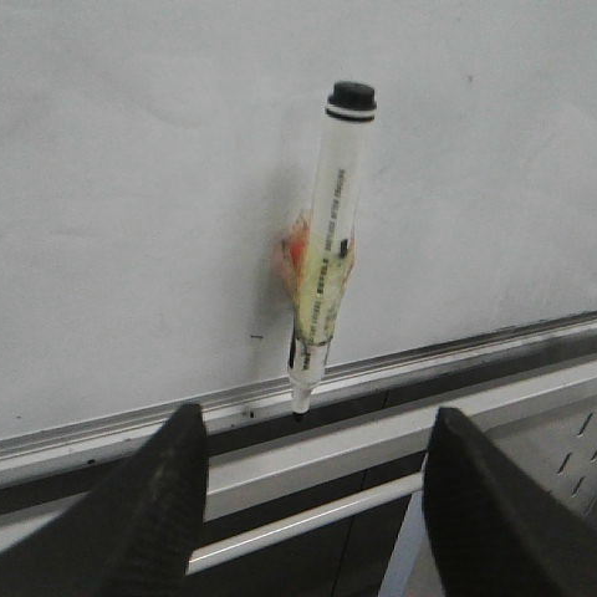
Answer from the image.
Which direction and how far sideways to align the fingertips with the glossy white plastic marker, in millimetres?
Maybe 4mm right.

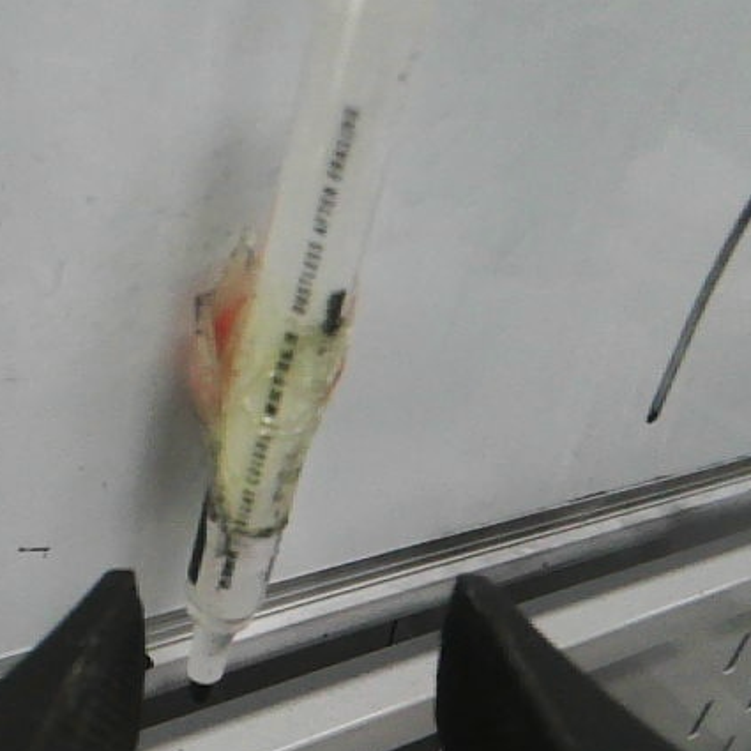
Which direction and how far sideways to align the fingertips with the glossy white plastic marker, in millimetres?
Maybe 3mm left.

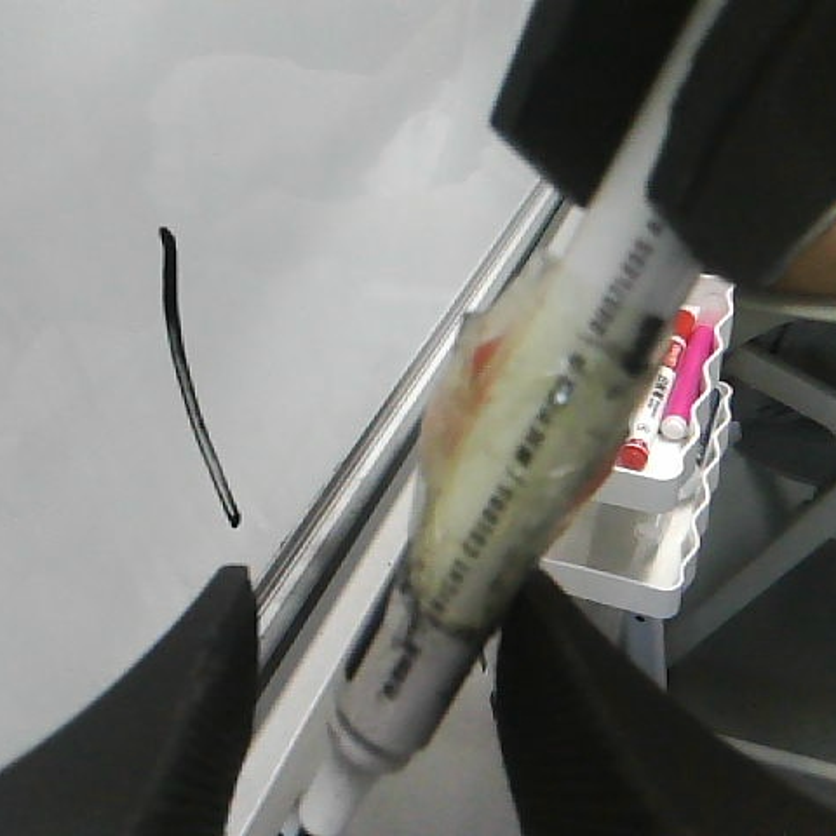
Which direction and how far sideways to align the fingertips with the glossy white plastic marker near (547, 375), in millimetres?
Maybe 19mm right.

